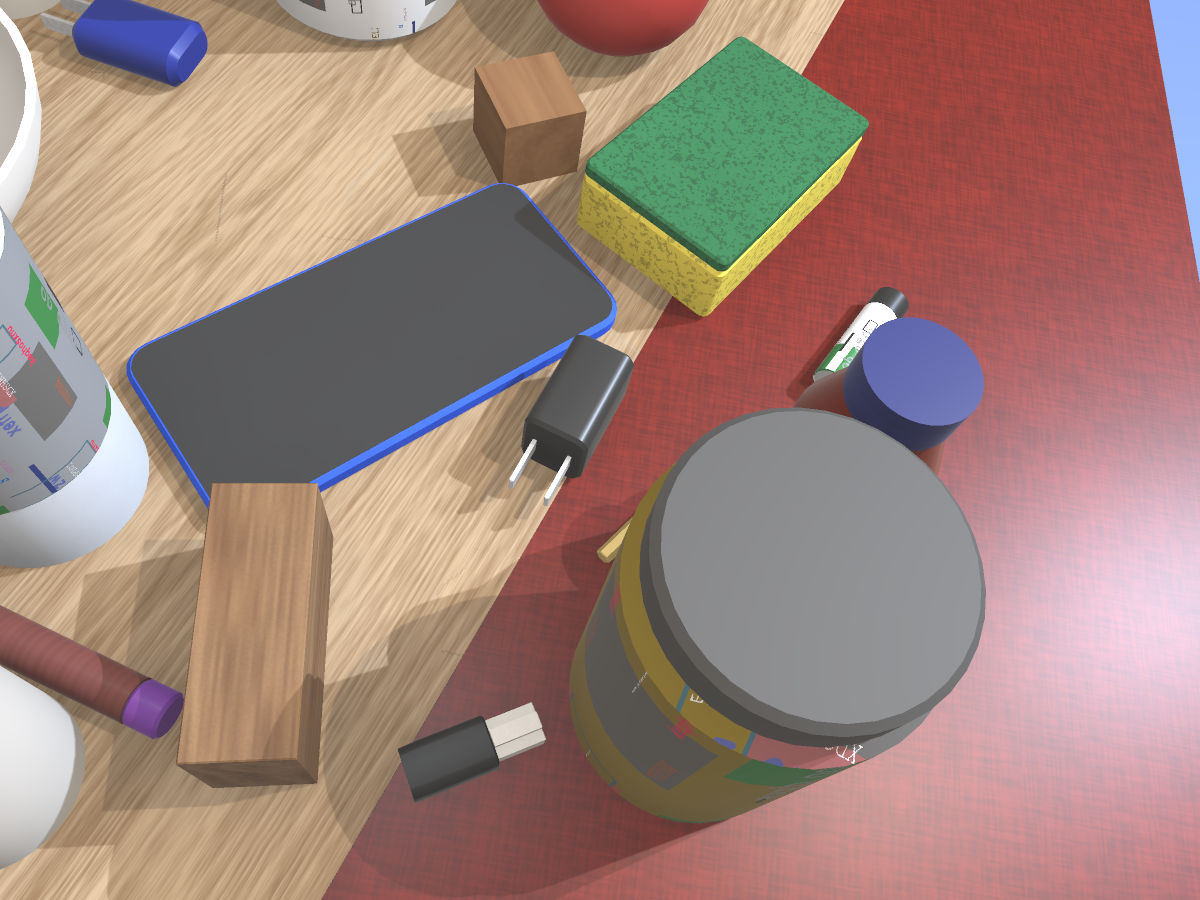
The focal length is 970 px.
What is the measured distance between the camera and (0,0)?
0.383 meters

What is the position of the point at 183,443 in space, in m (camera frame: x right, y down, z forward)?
(-0.134, -0.002, 0.310)

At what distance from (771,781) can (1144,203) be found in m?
0.356

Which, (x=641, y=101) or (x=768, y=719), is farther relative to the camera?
(x=641, y=101)

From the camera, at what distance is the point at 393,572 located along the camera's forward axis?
30.9 centimetres

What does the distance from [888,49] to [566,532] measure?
0.965ft

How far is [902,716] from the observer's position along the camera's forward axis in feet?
0.591

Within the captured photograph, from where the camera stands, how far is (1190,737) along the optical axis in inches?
12.67

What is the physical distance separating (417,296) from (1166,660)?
0.955 ft

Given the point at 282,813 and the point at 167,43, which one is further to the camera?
the point at 167,43

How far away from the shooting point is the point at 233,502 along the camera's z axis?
0.879ft

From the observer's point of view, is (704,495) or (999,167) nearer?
(704,495)

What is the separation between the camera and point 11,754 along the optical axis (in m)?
0.227

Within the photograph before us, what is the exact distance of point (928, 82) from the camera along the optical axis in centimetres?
45.0

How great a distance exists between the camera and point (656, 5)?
0.381 meters

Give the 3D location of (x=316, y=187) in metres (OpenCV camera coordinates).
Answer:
(-0.110, -0.101, 0.374)

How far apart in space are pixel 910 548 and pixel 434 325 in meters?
0.201

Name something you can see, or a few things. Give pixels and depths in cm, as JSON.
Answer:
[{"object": "plug", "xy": [468, 750], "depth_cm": 27.6}, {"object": "cube", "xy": [528, 119], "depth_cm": 36.0}]
